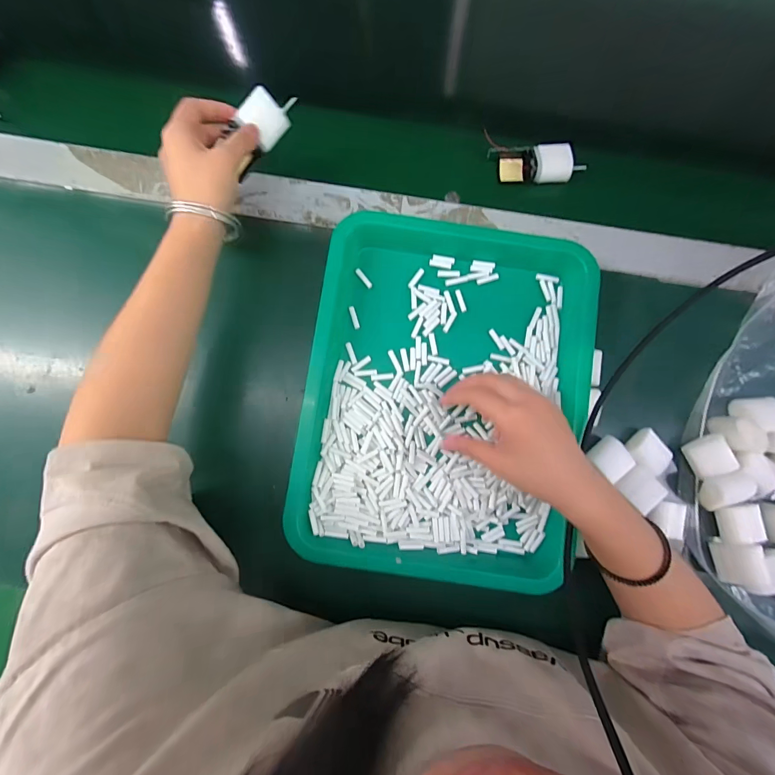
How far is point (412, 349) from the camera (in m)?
0.322
